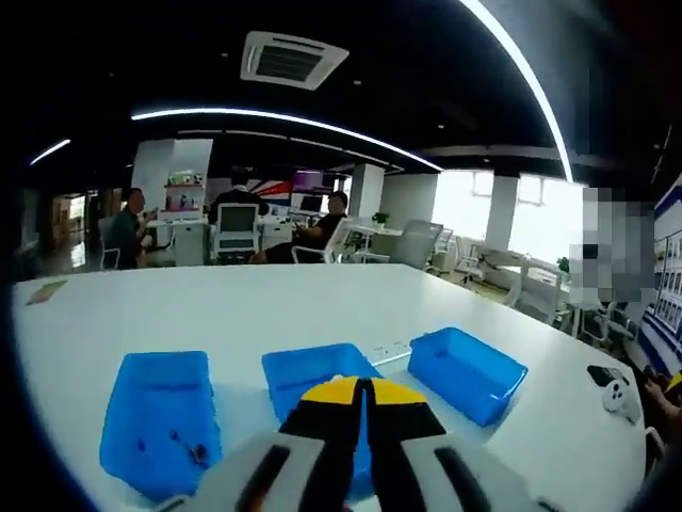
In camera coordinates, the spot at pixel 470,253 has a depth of 13.2 ft.
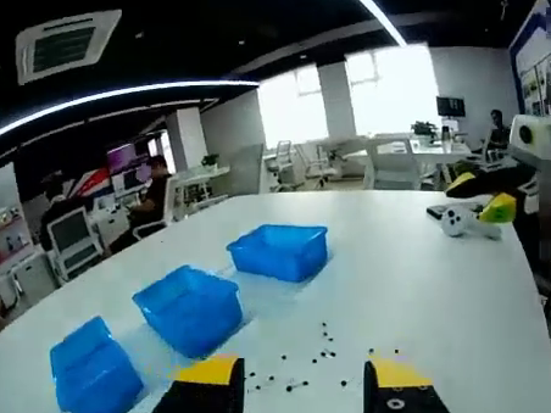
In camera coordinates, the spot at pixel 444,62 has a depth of 9.7 ft.
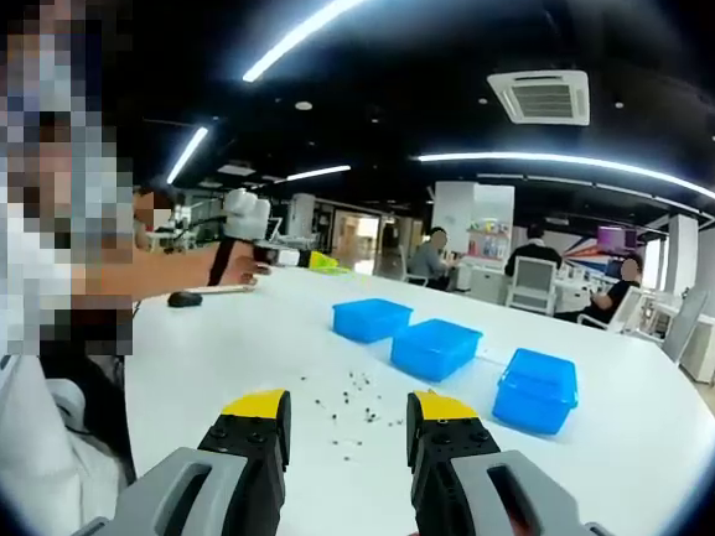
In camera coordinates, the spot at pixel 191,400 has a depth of 0.8 ft.
